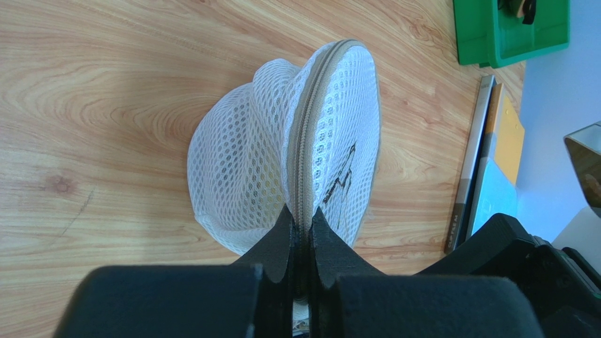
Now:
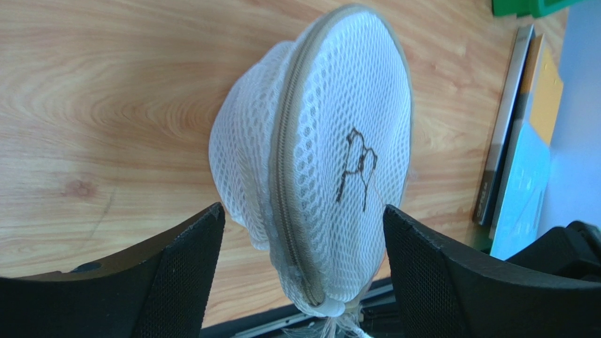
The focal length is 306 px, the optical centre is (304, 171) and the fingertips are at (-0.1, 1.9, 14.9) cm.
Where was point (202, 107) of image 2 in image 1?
[187, 118]
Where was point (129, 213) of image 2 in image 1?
[105, 213]
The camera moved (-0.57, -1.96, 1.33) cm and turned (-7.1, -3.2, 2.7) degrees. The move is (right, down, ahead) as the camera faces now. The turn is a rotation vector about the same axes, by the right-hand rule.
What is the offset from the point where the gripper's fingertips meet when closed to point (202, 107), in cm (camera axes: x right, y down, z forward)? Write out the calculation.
Same point in image 1: (187, 118)
Lens distortion: small
Corrected for the turn = (187, 118) rotated by (7.1, 3.2, -2.7) degrees = (200, 85)
Disparity in y = 85 - 107 = -22 px
Pixels from centre = 85 - 171 = -86 px
Depth = (focal length · move down - pixels from centre · move ahead) / disparity = (306 · (-1.96) - (-86) · 1.33) / (-22) = (-599.76 - (-114.38)) / (-22) = -485.38 / (-22) = 22.1 cm
Right of the camera = (x - centre x) · depth / focal length = (202 - 304) · 22.1 / 306 = -7.4 cm
Down from the camera = (y - centre y) · depth / focal length = (107 - 171) · 22.1 / 306 = -4.6 cm
Offset = (right, down, depth) - fingertips = (-7.4, -4.6, 22.1) - (-0.1, 1.9, 14.9) = (-7.3, -6.5, 7.2) cm
Between the fingers? no
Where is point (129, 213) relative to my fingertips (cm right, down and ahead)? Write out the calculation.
Same point in image 1: (105, 213)
Lens distortion: small
Corrected for the turn = (105, 213) rotated by (7.1, 3.2, -2.7) degrees = (132, 183)
Disparity in y = 183 - 213 = -30 px
Pixels from centre = 183 - 171 = 12 px
Depth = (focal length · move down - pixels from centre · move ahead) / disparity = (306 · (-1.96) - 12 · 1.33) / (-30) = (-599.76 - 15.96) / (-30) = -615.72 / (-30) = 20.5 cm
Right of the camera ≈ -11.9 cm
Down from the camera ≈ 2.8 cm
Offset = (right, down, depth) - fingertips = (-11.9, 2.8, 20.5) - (-0.1, 1.9, 14.9) = (-11.8, 0.9, 5.6) cm
Between the fingers? no
